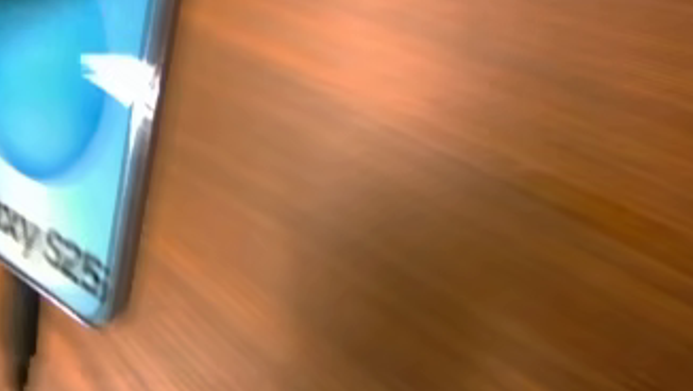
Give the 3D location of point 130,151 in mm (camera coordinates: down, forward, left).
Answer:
(-9, 130, 42)

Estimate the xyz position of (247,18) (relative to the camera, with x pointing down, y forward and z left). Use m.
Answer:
(-0.120, 0.464, 0.067)

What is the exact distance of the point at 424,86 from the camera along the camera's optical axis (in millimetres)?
396

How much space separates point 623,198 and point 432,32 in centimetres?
13.4

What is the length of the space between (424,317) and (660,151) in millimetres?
131

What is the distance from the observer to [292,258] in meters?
0.410

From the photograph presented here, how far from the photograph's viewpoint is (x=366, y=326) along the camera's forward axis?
38.1 centimetres

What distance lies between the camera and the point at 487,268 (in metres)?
0.360

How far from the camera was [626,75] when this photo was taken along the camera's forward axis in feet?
1.154

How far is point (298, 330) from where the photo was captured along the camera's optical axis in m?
0.398

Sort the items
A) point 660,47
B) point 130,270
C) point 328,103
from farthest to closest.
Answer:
point 328,103, point 660,47, point 130,270

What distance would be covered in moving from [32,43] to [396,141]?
27.5cm

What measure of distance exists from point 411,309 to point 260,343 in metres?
0.095

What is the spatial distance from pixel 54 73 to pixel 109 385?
0.369m

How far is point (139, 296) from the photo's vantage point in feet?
1.499

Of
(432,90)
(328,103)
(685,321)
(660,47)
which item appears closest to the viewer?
(685,321)

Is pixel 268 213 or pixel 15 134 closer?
pixel 15 134

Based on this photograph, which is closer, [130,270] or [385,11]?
[130,270]

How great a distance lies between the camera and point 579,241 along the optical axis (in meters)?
0.345

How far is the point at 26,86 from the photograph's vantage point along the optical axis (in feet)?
0.461

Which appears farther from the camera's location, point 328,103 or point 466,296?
point 328,103

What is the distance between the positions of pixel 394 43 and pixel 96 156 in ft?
0.977

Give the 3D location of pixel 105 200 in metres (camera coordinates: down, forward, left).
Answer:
(0.001, 0.134, 0.049)
